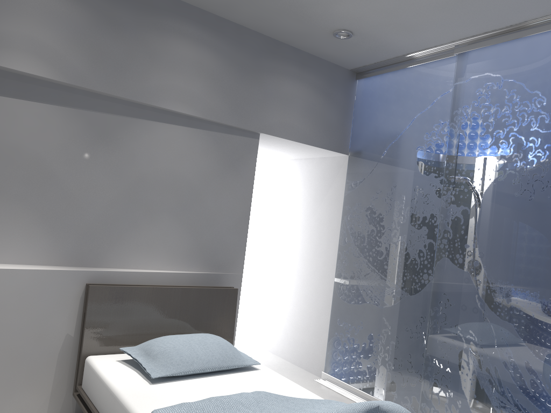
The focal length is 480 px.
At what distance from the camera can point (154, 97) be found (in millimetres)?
3166

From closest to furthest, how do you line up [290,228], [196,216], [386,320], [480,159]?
[480,159] → [196,216] → [386,320] → [290,228]

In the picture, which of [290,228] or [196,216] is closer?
[196,216]

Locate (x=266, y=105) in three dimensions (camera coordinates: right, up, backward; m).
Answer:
(-0.07, 0.79, -3.71)

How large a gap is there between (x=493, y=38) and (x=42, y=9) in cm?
283

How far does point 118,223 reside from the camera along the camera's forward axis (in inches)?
123

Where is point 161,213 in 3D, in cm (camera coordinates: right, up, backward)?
(-79, -5, -329)

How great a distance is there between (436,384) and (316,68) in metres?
2.60

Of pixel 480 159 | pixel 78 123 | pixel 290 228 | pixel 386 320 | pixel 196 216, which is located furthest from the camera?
pixel 290 228

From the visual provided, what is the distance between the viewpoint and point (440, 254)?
3.33 m

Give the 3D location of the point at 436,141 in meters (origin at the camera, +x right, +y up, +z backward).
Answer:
(1.18, 0.48, -3.50)

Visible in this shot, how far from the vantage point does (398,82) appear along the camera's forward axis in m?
3.87

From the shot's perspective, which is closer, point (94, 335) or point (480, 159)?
point (94, 335)

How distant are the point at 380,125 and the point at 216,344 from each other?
2.24 m

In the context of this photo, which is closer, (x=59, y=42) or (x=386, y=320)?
(x=59, y=42)

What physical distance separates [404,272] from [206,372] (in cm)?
169

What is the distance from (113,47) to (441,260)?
2.59 metres

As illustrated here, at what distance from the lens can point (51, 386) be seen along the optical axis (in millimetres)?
2787

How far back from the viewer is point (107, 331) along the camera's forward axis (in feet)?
9.44

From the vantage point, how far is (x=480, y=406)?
117 inches

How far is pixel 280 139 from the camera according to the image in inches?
152

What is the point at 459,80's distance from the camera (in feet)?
11.1

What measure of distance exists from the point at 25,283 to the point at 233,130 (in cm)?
174
